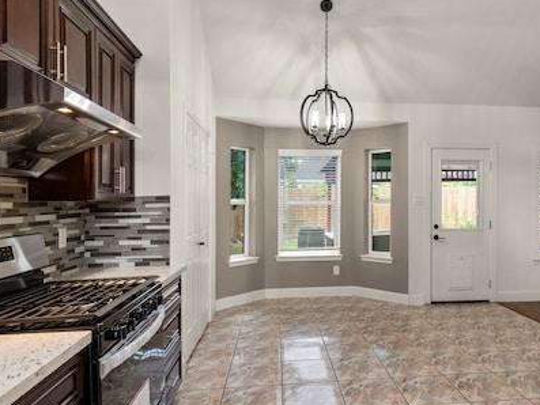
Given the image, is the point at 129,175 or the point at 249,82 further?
the point at 249,82

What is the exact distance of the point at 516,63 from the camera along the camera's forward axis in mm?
4306

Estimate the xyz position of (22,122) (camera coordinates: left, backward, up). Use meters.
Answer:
(0.97, -1.75, 0.32)

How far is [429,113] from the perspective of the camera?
496cm

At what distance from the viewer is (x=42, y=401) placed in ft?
4.08

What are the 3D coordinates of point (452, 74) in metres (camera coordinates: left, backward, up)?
(-2.12, -4.51, 1.49)

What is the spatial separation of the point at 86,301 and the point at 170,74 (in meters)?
1.71

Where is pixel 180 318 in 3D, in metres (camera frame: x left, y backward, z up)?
(0.59, -2.85, -0.78)

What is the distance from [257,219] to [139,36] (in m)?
2.92

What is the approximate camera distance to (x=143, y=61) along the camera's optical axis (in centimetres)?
297

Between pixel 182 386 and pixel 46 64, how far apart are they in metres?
2.23

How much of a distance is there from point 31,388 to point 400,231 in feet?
14.8

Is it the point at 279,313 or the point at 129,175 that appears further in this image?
the point at 279,313

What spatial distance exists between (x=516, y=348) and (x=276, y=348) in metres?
2.12

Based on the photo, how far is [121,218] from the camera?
299 centimetres

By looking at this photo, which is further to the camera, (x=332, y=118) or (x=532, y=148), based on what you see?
(x=532, y=148)

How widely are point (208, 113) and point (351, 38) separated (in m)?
1.71

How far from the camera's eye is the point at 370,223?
5382mm

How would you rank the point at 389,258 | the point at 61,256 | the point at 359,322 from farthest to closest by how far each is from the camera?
the point at 389,258
the point at 359,322
the point at 61,256

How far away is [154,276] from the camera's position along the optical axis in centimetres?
246

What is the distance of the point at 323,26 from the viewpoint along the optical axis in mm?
4027

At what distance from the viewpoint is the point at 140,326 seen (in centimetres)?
189

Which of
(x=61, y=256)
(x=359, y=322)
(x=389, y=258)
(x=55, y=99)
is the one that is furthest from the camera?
(x=389, y=258)
